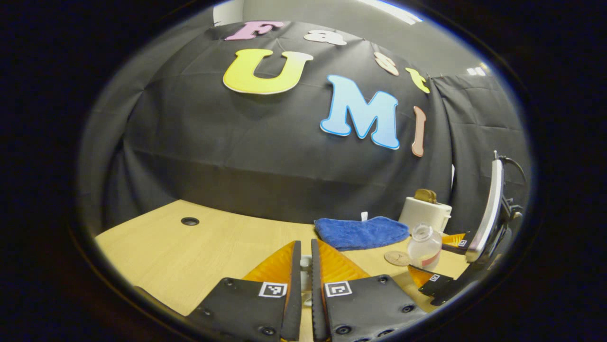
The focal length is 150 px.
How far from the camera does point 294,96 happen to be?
0.499 m

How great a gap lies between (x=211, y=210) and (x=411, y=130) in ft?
3.209

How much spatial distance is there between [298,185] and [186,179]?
0.438 meters

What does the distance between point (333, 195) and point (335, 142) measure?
22.2 centimetres

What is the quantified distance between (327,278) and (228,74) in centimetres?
71.2

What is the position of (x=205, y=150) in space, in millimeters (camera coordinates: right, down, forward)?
(-349, -100, 449)

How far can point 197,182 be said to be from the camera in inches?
18.20

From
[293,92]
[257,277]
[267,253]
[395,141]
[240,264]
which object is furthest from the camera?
[395,141]

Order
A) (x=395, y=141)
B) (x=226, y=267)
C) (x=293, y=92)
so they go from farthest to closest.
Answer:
(x=395, y=141) → (x=293, y=92) → (x=226, y=267)

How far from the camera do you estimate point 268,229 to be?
1.467 ft

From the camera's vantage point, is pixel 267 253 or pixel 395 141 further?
pixel 395 141

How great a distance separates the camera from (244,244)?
1.045 ft

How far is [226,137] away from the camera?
46.3cm

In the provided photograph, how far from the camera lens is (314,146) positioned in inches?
20.57

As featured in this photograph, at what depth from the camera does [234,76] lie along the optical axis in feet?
1.416

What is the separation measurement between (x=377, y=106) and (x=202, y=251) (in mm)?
824

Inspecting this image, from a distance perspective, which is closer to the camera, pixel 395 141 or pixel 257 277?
pixel 257 277

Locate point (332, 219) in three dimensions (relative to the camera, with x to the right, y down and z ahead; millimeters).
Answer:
(104, 182, 526)

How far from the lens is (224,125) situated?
45.6cm

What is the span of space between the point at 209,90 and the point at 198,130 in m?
0.196

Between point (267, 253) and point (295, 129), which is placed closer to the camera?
point (267, 253)

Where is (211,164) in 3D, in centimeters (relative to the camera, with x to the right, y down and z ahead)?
(-32.2, -4.6, 46.0)

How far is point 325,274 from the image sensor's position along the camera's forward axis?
7.9cm
